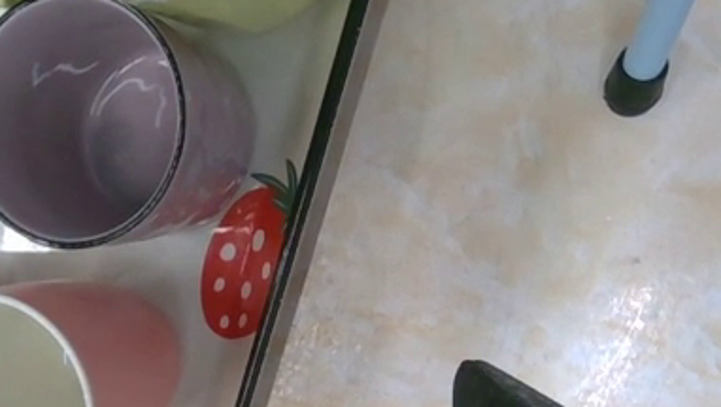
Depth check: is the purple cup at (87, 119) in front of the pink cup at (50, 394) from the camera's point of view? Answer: No.
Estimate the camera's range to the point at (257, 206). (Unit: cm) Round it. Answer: 35 cm.
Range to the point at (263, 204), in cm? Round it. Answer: 35 cm.
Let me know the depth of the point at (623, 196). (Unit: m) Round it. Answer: 0.33 m.
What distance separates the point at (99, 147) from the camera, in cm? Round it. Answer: 35 cm.
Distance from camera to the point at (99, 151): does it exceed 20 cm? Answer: Yes.
